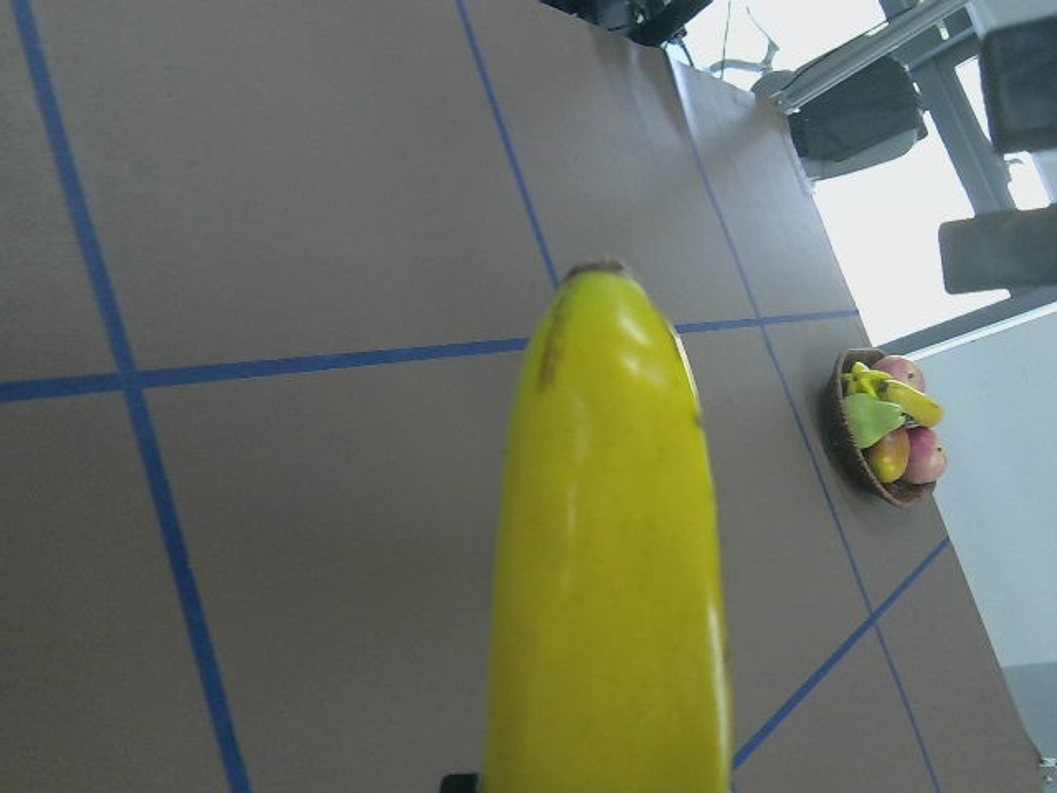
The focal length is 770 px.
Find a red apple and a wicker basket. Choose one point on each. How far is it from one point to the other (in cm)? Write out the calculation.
Red apple: pixel (927, 463), depth ≈ 105.1 cm
Wicker basket: pixel (900, 494), depth ≈ 106.2 cm
Gap across the image ≈ 5.4 cm
Depth gap = 106.2 - 105.1 = 1.1 cm
Straight-line distance = sqrt(gap across the image^2 + depth gap^2) = sqrt(5.4^2 + 1.1^2) = 5.5 cm
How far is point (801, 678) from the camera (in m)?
0.794
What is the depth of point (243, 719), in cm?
39.6
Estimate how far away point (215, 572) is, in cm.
41.0
